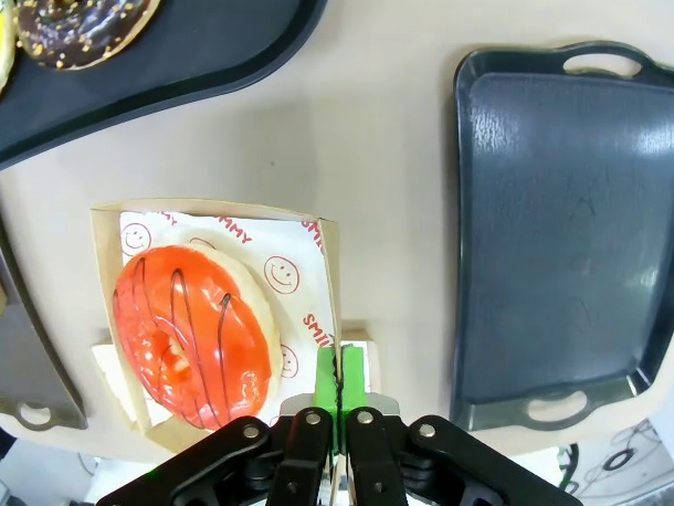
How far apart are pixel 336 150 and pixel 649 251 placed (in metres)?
0.34

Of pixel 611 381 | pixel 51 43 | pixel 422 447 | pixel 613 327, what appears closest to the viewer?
pixel 422 447

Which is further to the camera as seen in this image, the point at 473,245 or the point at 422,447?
the point at 473,245

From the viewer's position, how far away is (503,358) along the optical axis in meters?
0.39

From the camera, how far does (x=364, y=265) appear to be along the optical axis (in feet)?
1.18

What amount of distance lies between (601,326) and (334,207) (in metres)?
0.32

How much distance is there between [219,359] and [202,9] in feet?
0.89

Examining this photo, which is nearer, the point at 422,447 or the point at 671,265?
the point at 422,447

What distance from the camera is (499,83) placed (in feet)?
0.93

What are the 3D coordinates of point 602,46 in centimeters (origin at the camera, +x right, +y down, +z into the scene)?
(20.6, -16.2, 23.3)

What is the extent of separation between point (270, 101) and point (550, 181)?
246 millimetres

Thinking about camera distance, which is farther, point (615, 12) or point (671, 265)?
point (671, 265)

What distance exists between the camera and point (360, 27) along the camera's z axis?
275 mm

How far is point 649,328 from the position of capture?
1.230ft

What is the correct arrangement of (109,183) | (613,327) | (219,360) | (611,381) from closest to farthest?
(219,360), (109,183), (613,327), (611,381)

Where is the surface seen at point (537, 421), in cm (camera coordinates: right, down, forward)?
(23.9, 19.8, 40.6)

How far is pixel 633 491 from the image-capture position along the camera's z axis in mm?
1976

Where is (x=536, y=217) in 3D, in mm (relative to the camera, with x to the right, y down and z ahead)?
(177, -33, 325)

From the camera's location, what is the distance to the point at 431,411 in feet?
1.42

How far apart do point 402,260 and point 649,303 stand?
1.000 feet

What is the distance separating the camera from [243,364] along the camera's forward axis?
14.2 centimetres

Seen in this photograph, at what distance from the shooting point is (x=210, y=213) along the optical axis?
0.15 m

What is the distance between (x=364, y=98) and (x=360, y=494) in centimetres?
28.3
